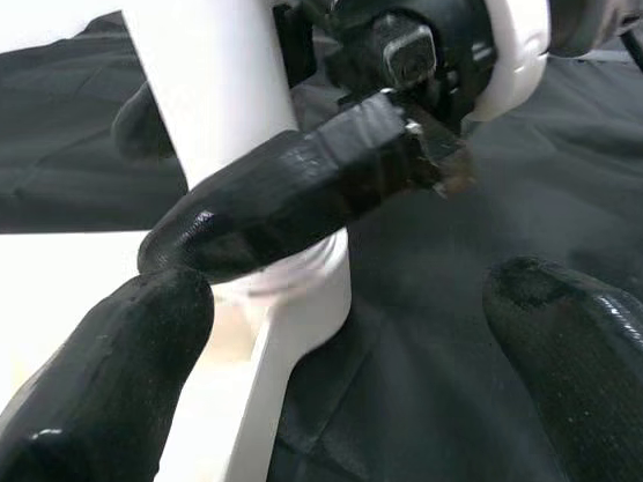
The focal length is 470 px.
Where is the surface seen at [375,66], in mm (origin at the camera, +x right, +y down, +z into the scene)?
(13, -41, 114)

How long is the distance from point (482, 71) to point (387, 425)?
0.129 m

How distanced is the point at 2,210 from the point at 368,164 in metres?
0.303

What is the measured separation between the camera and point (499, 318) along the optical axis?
0.096 metres

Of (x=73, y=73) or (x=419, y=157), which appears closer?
(x=419, y=157)

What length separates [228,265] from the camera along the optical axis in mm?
104

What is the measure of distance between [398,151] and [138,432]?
0.237ft

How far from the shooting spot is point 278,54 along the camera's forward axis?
0.132 m

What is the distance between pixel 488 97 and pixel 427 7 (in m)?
0.029

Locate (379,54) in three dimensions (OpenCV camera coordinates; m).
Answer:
(0.013, -0.042, 0.109)

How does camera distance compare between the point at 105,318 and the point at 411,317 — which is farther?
the point at 411,317

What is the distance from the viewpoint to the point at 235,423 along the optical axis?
12.7cm

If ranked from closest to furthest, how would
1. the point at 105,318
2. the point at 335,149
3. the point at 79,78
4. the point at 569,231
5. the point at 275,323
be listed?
the point at 105,318 < the point at 335,149 < the point at 275,323 < the point at 569,231 < the point at 79,78

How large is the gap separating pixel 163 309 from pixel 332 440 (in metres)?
0.123

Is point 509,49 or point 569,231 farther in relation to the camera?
point 569,231

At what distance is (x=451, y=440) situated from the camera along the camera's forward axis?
0.173 m

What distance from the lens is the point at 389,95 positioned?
0.349 ft

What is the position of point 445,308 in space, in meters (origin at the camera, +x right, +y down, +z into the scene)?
(0.056, 0.030, 0.216)

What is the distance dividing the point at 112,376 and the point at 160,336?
0.044 feet

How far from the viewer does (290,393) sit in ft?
0.640

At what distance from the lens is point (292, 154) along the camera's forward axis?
0.331 feet

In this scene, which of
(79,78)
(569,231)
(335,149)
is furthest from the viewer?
(79,78)

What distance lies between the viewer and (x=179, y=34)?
12.1 cm
